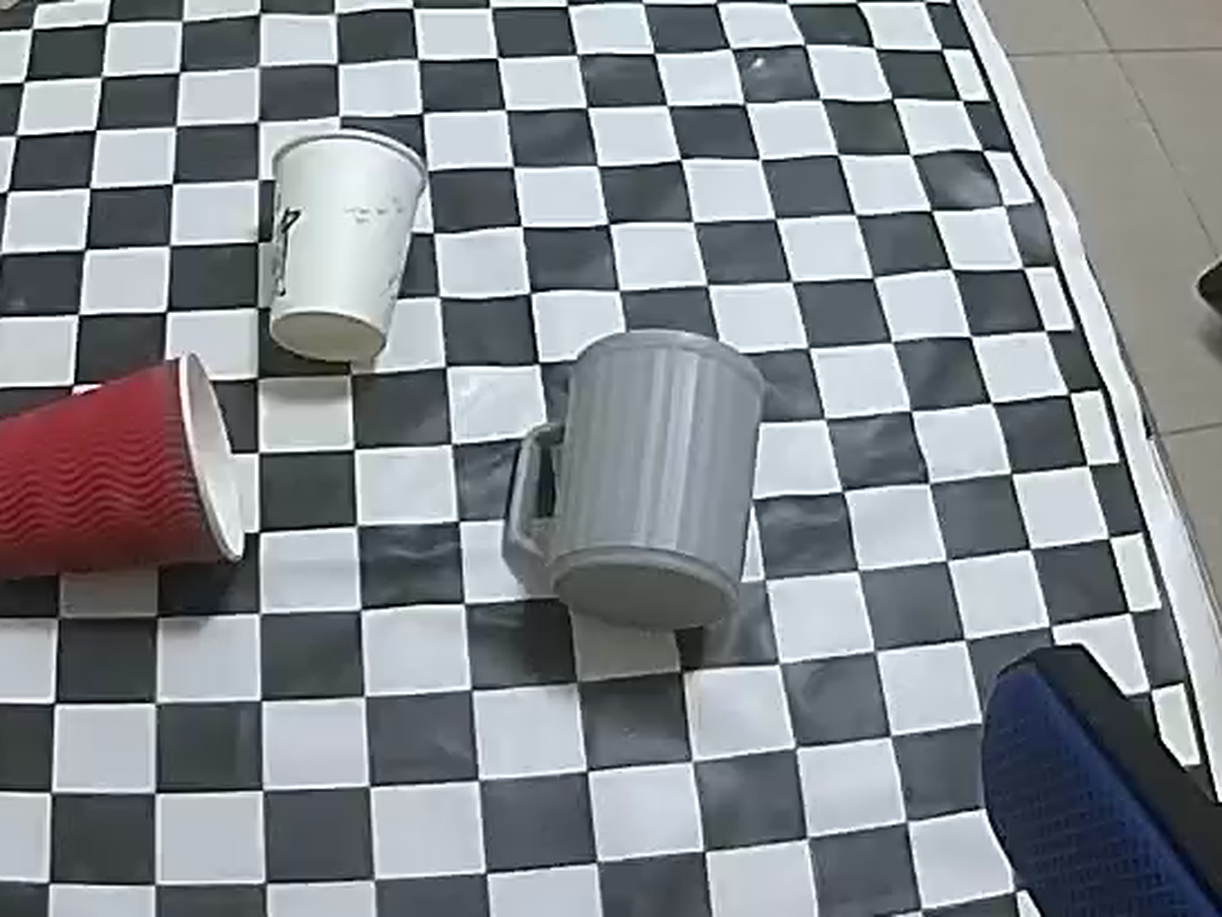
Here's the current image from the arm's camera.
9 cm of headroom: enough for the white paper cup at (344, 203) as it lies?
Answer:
yep
